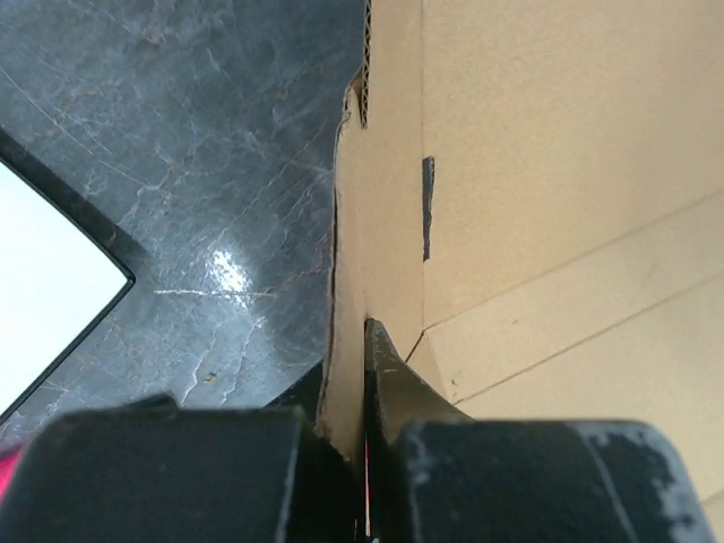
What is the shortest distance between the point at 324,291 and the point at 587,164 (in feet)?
0.580

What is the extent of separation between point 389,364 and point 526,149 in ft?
0.652

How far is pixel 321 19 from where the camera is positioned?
0.760 ft

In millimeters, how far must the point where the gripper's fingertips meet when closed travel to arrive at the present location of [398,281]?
82

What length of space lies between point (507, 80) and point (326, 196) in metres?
0.120

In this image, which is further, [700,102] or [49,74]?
[700,102]

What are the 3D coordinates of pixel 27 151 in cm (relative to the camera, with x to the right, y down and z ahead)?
(-17.0, -6.1, 21.8)

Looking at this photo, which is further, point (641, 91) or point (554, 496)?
point (641, 91)

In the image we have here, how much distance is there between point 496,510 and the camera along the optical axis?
30 millimetres

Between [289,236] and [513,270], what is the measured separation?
0.449 ft

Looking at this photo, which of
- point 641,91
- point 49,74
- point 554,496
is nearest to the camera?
point 554,496

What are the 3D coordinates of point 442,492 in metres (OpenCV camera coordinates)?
(0.005, 0.015, 0.030)

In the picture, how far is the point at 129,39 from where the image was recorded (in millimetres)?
216

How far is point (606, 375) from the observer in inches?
12.05

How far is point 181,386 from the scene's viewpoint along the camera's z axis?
10.22 inches

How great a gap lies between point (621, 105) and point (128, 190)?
0.286 m

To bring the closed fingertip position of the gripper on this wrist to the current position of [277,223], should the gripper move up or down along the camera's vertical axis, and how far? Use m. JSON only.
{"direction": "up", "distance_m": 0.047}

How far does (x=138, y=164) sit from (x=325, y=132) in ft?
0.326

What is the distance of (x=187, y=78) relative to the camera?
22.5cm

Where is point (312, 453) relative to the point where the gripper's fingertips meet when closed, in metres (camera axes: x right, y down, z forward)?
(-0.004, -0.001, -0.107)

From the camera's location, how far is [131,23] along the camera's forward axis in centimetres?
21.5

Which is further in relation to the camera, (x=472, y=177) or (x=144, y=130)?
(x=472, y=177)

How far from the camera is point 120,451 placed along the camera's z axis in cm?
3.2

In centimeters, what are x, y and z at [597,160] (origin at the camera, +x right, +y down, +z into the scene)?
(14.0, -6.9, 26.8)

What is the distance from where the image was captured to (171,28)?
0.719ft

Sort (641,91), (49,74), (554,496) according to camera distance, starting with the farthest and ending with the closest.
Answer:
(641,91) → (49,74) → (554,496)

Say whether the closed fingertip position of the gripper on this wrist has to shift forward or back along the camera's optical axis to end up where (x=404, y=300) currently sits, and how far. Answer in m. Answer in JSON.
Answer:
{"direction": "forward", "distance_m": 0.087}
